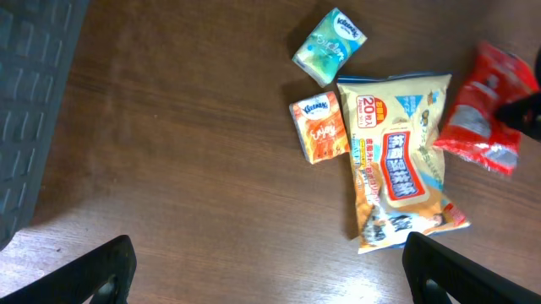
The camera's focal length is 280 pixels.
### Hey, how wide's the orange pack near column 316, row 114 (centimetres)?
Approximately 5.3 cm.

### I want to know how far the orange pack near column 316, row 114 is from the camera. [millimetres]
Roughly 311 mm.

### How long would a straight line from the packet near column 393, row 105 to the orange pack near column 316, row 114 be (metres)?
They're about 0.092 m apart.

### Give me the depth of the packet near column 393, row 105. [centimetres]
Around 31.9 cm.

